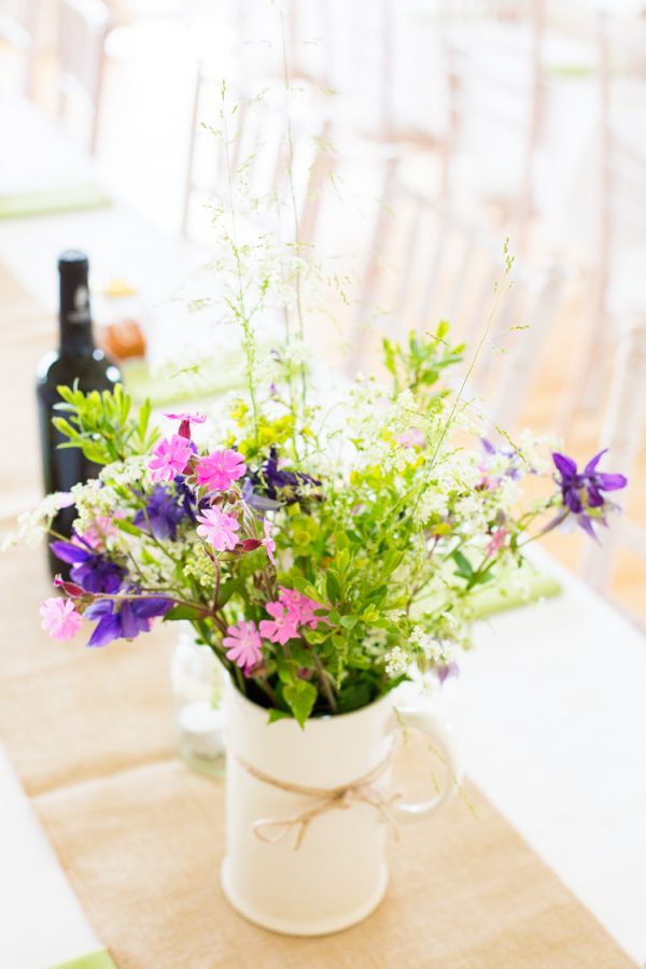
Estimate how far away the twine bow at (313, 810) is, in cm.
162.2
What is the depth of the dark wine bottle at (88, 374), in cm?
203.2
